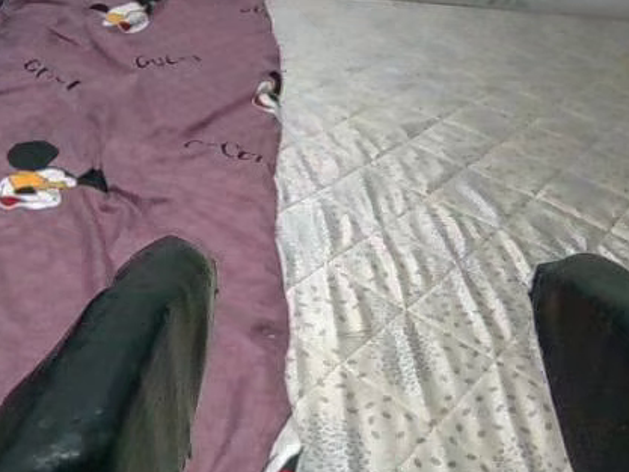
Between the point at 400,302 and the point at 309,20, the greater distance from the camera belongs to the point at 309,20.
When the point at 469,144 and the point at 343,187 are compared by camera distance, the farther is the point at 469,144.
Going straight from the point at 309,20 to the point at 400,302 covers 76.9 centimeters.
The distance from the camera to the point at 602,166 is 86.8 centimeters.
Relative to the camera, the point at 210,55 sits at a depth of 94.7 centimeters.
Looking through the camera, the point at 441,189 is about 78.1 centimeters away.
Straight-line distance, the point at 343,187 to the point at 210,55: 34.4 centimeters.
